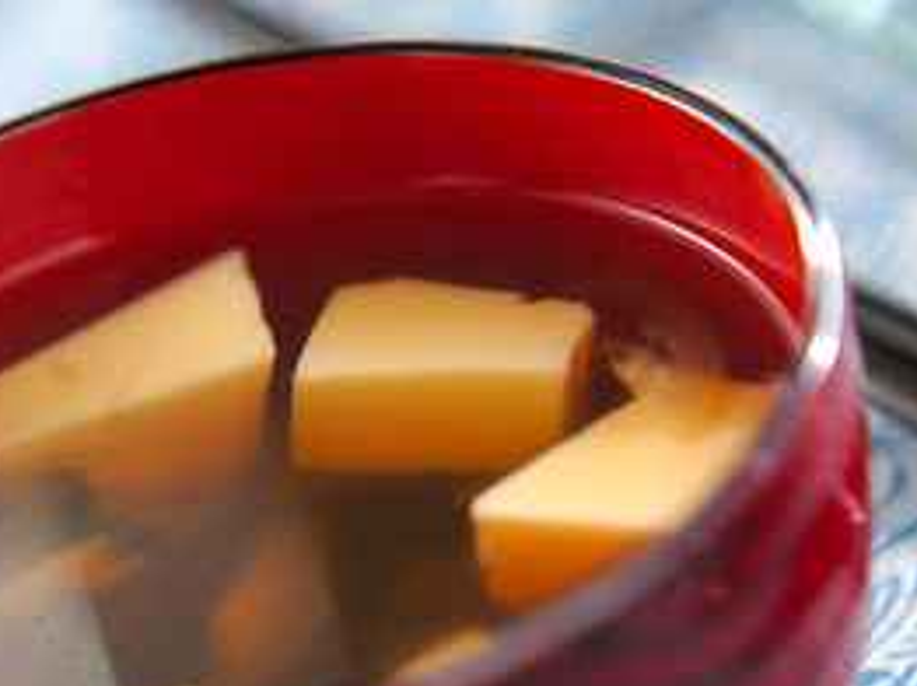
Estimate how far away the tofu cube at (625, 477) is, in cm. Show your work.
Edge pixels: (482, 570), (778, 386)
Real size: about 3.2 cm
Size in pixels = sqrt((778 - 482)^2 + (570 - 386)^2) = 349 px
Focal length: about 6100 px
Depth = focal length * real size / size in pixels = 6100 * 3.2 / 349 = 55.9 cm
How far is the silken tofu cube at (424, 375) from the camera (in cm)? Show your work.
Edge pixels: (294, 372), (586, 391)
Real size: about 2.8 cm
Size in pixels = sqrt((586 - 294)^2 + (391 - 372)^2) = 293 px
Depth = focal length * real size / size in pixels = 6100 * 2.8 / 293 = 58.3 cm
